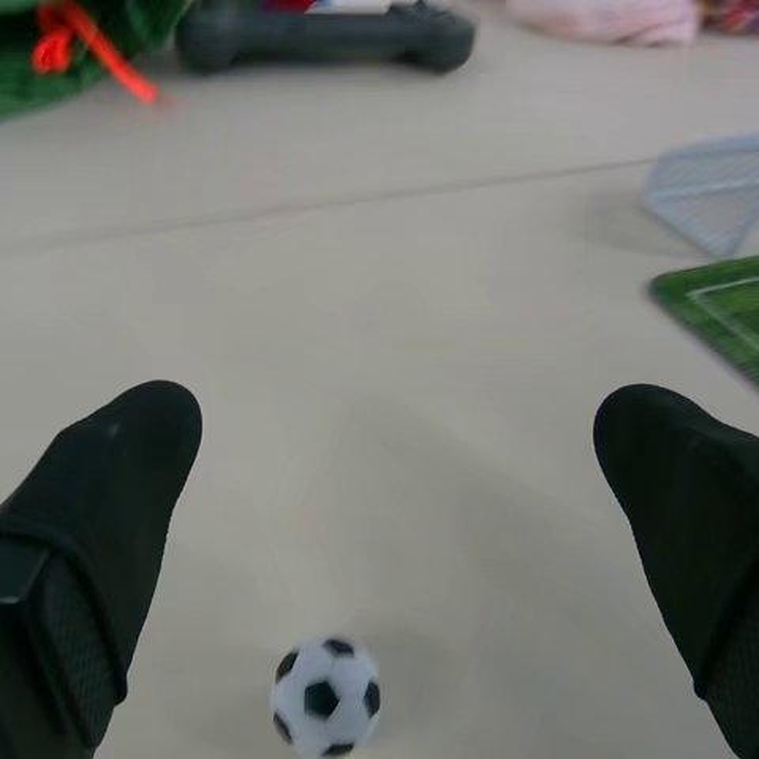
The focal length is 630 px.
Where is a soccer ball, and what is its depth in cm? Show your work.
Position in the image: (324, 696)
Edges: (271, 697), (378, 697)
Span in pixels = 378 − 271 = 107 px
Real span ≈ 2.0 cm
Distance = focal length × real span / span in pixels = 630 × 2.0 / 107 = 11.8 cm
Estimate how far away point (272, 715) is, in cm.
11.6
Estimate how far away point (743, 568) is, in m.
0.067
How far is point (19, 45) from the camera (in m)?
0.350
